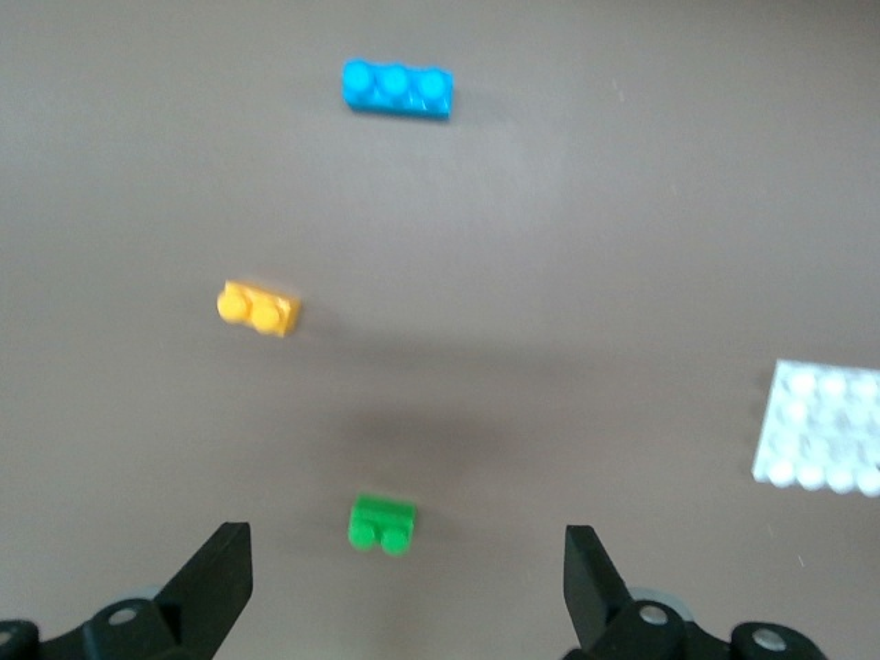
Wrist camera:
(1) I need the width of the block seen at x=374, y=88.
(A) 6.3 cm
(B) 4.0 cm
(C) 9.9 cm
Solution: B
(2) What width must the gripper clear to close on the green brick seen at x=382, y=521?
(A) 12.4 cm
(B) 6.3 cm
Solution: B
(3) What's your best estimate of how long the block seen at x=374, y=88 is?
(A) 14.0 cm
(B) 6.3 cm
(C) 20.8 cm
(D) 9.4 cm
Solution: D
